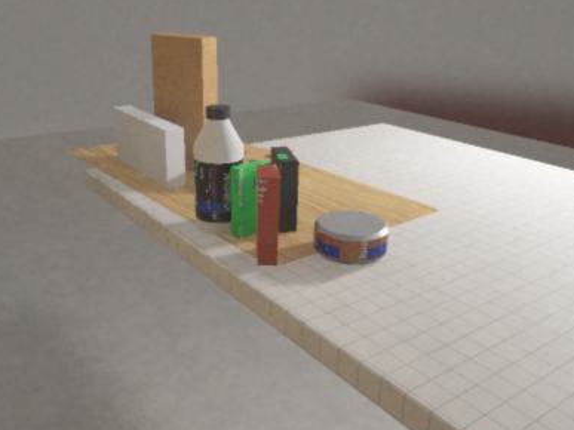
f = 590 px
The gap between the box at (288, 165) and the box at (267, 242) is 0.046m.
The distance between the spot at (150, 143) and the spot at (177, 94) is 0.097m.
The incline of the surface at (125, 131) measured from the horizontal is 90 deg.
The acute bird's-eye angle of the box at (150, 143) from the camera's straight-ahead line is 37 deg.
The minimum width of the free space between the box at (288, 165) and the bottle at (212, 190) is 0.042m.
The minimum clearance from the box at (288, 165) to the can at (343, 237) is 0.036m.
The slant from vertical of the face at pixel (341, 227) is 88 deg.
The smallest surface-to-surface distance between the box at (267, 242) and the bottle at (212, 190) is 0.054m.
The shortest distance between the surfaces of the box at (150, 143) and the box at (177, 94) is 0.014m.
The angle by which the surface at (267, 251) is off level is 90 deg.
